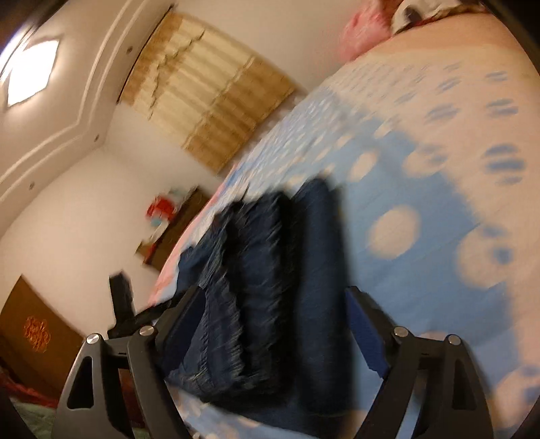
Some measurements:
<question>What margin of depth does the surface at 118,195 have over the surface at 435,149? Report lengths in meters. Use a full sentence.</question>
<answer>Seen from the camera, the surface at 118,195 lies further off than the surface at 435,149 by about 2.3 meters.</answer>
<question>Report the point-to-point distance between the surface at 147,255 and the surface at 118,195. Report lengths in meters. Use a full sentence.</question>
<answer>The vector from the surface at 147,255 to the surface at 118,195 has a length of 1.1 meters.</answer>
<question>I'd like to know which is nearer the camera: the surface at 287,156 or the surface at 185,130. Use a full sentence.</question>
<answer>In the depth comparison of the surface at 287,156 and the surface at 185,130, the closer one is the surface at 287,156.</answer>
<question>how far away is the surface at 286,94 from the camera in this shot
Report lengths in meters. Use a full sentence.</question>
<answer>Relative to the camera, the surface at 286,94 sits at a depth of 1.9 meters.</answer>
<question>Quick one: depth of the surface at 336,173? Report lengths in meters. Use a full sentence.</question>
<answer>The surface at 336,173 has a depth from the camera of 0.2 meters.</answer>
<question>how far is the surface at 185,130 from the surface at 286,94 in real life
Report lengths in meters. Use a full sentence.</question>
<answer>The surface at 185,130 lies at a distance from the surface at 286,94 of about 1.3 meters.</answer>
